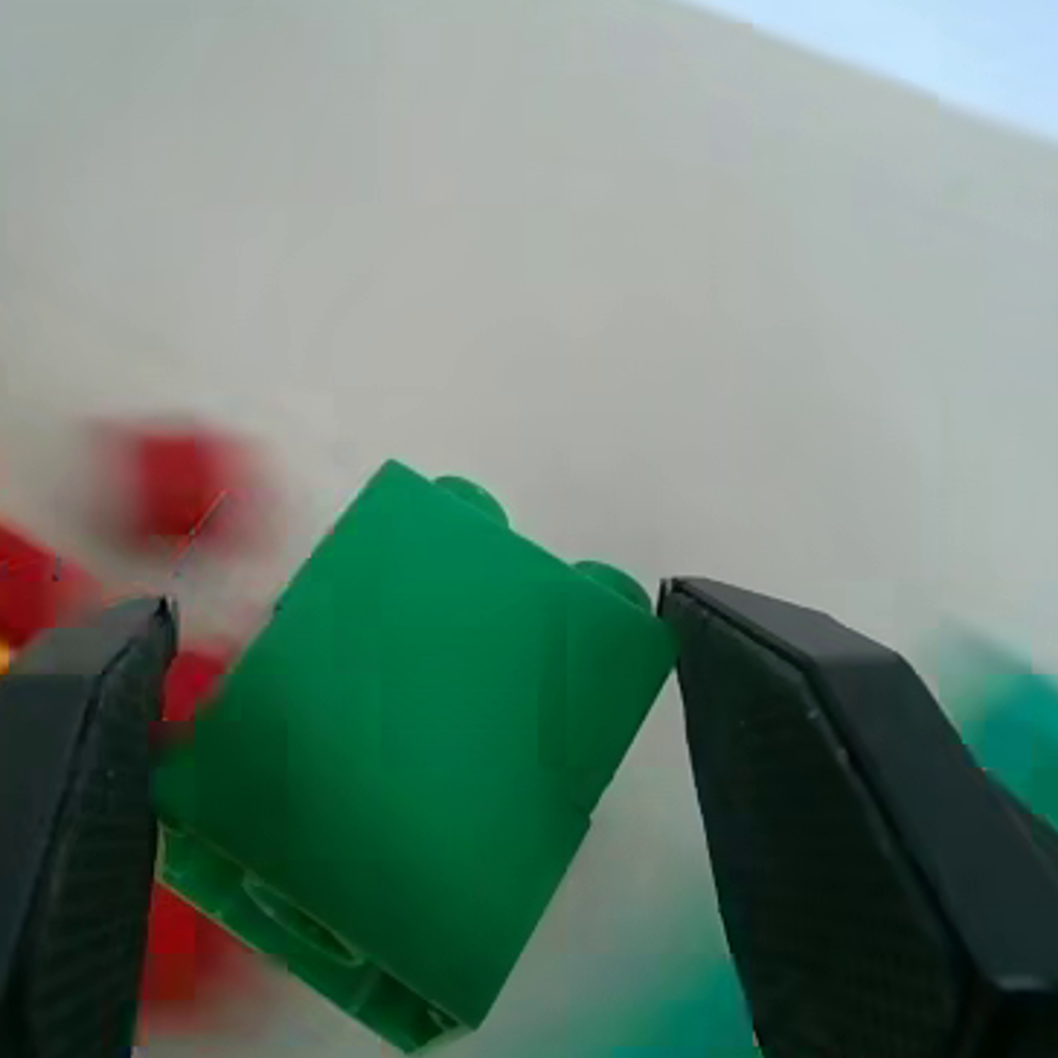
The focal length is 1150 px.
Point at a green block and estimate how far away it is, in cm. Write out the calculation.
Position in the image: (376, 797)
Edges: (278, 957), (554, 555)
Size in the image = sqrt((554 - 278)**2 + (957 - 555)**2) = 488 px
True size ~ 4.2 cm
Depth = focal length * true size / size in the image = 1150 * 4.2 / 488 = 9.9 cm
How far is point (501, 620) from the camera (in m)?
0.099
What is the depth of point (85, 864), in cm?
6.8
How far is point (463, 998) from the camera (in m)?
0.089
